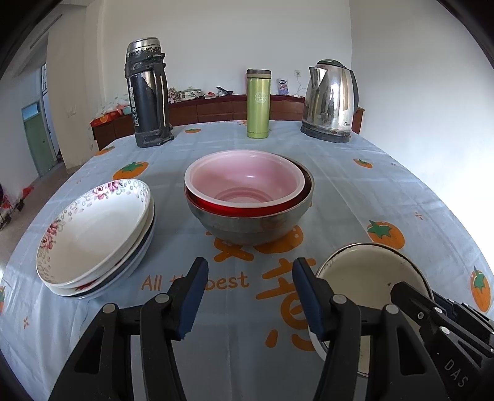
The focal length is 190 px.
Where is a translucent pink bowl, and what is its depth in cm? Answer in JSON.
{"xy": [230, 179], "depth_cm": 22.1}
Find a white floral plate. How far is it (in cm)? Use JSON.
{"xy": [88, 238], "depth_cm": 18.6}
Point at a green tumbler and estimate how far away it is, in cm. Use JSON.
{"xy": [258, 78], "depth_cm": 37.6}
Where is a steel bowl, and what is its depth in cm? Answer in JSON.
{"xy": [265, 229], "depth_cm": 15.0}
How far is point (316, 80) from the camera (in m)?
0.405
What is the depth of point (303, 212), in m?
0.161
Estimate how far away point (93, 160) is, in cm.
44.9
